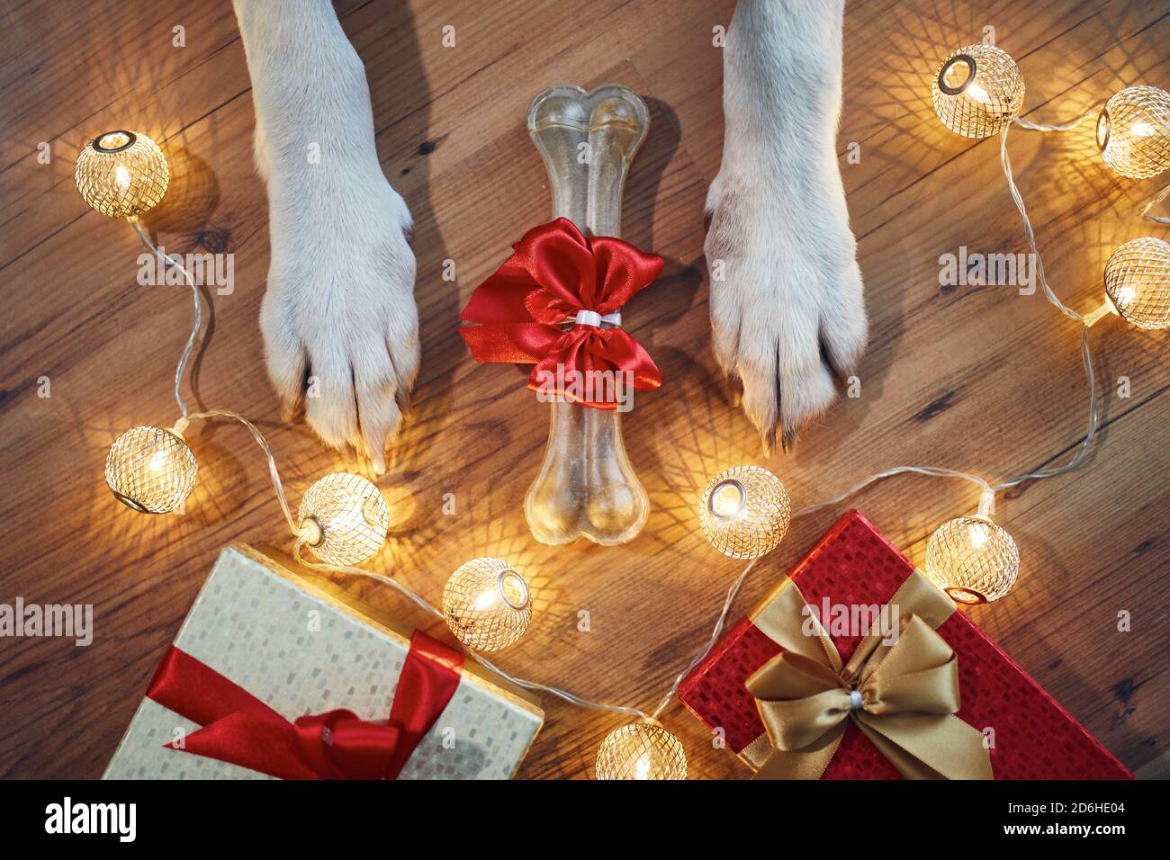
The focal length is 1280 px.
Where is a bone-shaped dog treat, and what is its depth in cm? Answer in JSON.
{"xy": [595, 207], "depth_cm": 59.0}
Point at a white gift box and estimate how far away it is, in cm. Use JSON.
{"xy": [320, 677], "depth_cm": 55.6}
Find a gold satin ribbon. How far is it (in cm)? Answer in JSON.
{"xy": [880, 684], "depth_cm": 54.9}
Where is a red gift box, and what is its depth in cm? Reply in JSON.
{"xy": [981, 676], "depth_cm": 56.1}
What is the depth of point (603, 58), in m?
0.61
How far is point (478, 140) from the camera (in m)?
0.61
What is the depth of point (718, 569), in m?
0.60
